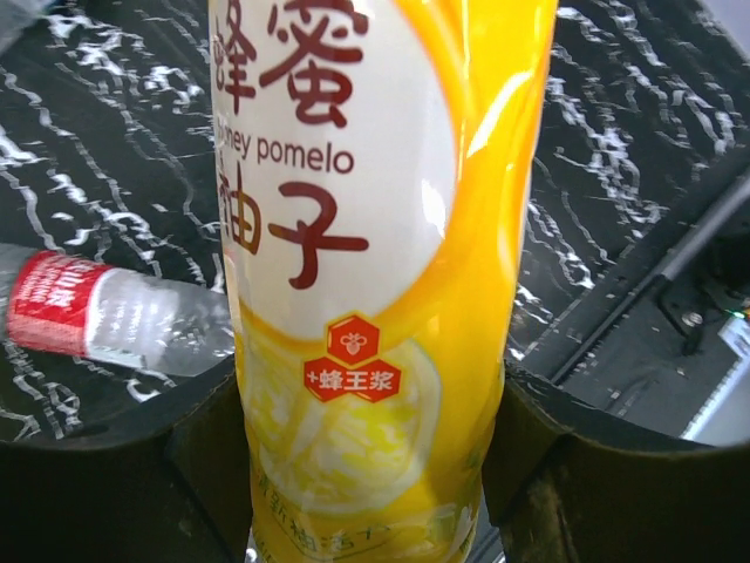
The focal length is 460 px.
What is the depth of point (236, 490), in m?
0.10
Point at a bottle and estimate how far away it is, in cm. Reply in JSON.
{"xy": [72, 305], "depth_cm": 28.1}
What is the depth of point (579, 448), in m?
0.07
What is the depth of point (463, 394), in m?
0.08
